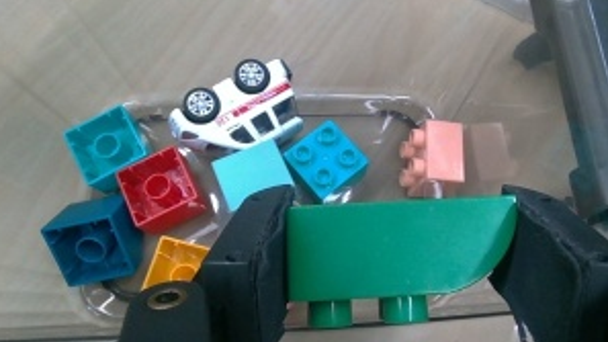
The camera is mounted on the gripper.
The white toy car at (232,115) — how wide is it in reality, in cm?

3.4

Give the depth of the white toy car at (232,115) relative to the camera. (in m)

0.211

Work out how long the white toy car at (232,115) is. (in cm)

6.0

